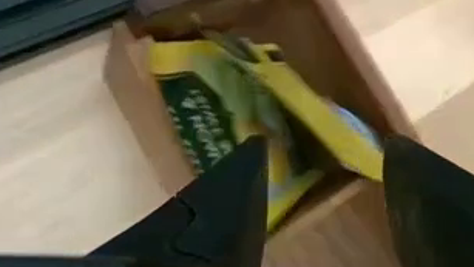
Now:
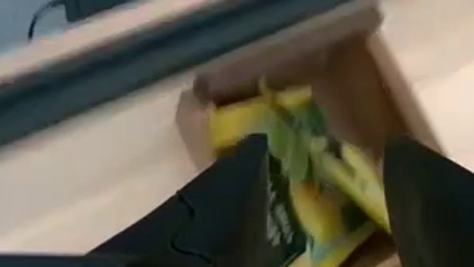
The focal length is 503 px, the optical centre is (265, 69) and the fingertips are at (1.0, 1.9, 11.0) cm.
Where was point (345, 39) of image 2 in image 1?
out of view
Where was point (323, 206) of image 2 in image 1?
[271, 143]
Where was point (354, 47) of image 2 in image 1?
out of view
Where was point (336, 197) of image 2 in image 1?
[283, 140]
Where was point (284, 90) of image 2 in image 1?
[223, 31]
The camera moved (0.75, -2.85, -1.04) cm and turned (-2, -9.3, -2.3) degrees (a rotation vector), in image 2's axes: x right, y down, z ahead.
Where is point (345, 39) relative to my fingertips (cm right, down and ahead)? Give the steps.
In image 1: out of view, so can't triangulate
Depth ≈ 18.0 cm
Right of the camera = (x - centre x) · depth / focal length = (345 - 265) · 18.0 / 503 = 2.9 cm
Down from the camera = (y - centre y) · depth / focal length = (39 - 69) · 18.0 / 503 = -1.1 cm
From the fingertips = (right, down, depth) - fingertips = (2.9, -1.1, 18.0) - (1.0, 1.9, 11.0) = (1.9, -3.0, 7.0) cm
Between the fingers? no
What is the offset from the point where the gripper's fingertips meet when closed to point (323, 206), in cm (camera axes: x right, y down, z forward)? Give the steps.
In image 1: (271, 143)
Lens distortion: small
Corrected for the turn = (271, 143) rotated by (2, 9.3, 2.3) degrees = (351, 128)
Shift in y = 128 - 206 = -78 px
Pixels from centre = 128 - 69 = 59 px
Depth = (focal length · move down - pixels from centre · move ahead) / shift = (503 · (-2.85) - 59 · (-1.04)) / (-78) = (-1433.55 - (-61.36)) / (-78) = -1372.19 / (-78) = 17.6 cm
Right of the camera = (x - centre x) · depth / focal length = (323 - 265) · 17.6 / 503 = 2.0 cm
Down from the camera = (y - centre y) · depth / focal length = (206 - 69) · 17.6 / 503 = 4.8 cm
From the fingertips = (right, down, depth) - fingertips = (2.0, 4.8, 17.6) - (1.0, 1.9, 11.0) = (1.0, 2.9, 6.6) cm
Between the fingers? no
